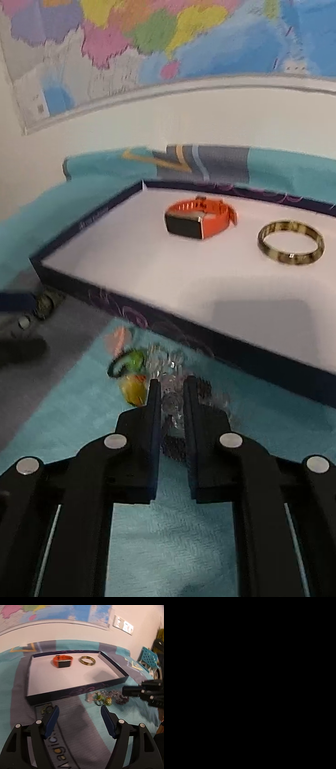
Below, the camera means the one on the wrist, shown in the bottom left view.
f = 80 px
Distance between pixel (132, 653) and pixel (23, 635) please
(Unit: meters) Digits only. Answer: 0.902
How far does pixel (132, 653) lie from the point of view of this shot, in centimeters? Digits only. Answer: 62.7
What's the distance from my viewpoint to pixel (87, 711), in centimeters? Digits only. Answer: 15.6
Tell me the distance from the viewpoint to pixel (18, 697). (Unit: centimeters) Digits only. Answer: 13.6
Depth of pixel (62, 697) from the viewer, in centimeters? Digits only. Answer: 15.7
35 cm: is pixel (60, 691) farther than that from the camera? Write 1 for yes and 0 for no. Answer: 0
